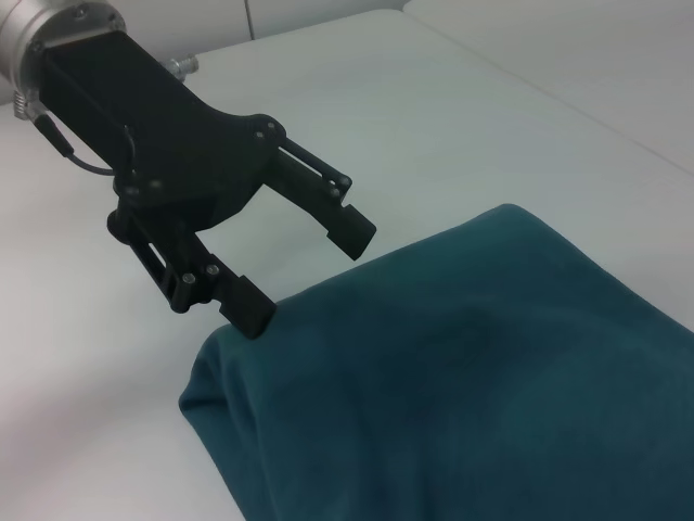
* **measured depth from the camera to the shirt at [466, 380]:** 36cm.
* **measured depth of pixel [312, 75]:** 68cm.
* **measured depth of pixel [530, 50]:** 67cm.
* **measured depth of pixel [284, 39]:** 77cm.
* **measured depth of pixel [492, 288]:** 41cm.
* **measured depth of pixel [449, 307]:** 40cm.
